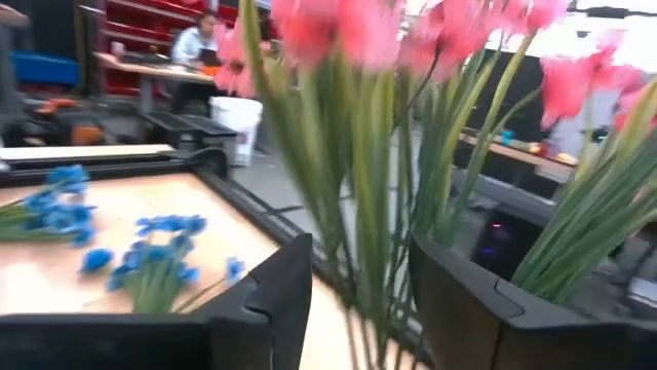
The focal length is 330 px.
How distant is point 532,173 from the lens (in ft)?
9.03

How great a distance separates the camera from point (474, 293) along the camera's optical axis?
66 millimetres

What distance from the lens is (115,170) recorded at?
0.60 metres

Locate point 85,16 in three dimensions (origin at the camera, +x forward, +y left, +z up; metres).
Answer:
(3.363, 2.504, 1.737)

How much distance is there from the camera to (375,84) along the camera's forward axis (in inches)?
4.28

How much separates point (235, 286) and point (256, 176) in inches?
119.10

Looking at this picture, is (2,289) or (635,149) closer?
(635,149)

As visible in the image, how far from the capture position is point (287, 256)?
0.08 metres

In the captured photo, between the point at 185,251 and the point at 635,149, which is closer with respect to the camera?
the point at 635,149

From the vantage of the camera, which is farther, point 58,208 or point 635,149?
point 58,208

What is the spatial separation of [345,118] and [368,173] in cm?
2.0

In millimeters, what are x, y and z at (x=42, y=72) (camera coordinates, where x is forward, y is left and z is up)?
(3200, 2802, 1112)

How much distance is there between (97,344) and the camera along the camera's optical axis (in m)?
0.04

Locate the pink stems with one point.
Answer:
(372,236)

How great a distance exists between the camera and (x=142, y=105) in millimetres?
2890

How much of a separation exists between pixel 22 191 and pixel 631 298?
308.4 cm

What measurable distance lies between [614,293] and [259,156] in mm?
3224

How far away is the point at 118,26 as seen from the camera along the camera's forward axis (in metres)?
3.41
